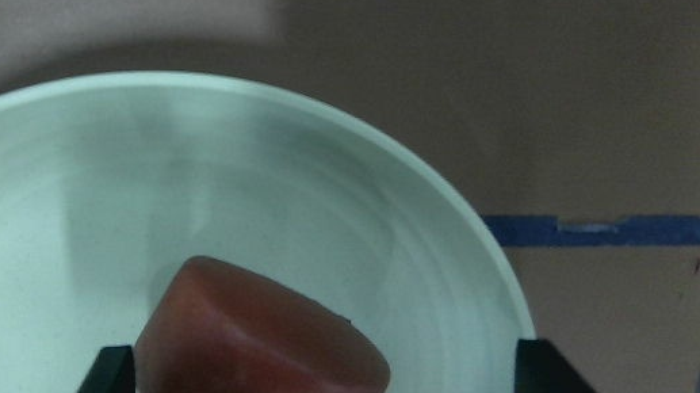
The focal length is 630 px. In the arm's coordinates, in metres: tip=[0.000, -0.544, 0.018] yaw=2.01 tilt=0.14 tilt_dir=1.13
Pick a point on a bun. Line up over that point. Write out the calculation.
Bun: at (261, 369)
Going straight down, the gripper lands at: (320, 360)
Error right in the image ≈ -0.015 m
Error up in the image ≈ 0.009 m
Image right, in the arm's axes = (cos(yaw), sin(yaw)) = (cos(2.01), sin(2.01)) = (-0.425, 0.905)
Image up, in the arm's axes = (-sin(yaw), cos(yaw)) = (-0.905, -0.425)
Move = error right × image right + error up × image up = -0.015 × (-0.425, 0.905) + 0.009 × (-0.905, -0.425) = (-0.002, -0.017) m
Target = tip + move = (0.000, -0.544) + (-0.002, -0.017) = (-0.002, -0.561) m
Distance to move = √((-0.002)² + (-0.017)²) = 0.017 m
Already lined up (within 0.02 m)? 0.017 < 0.02, so yes
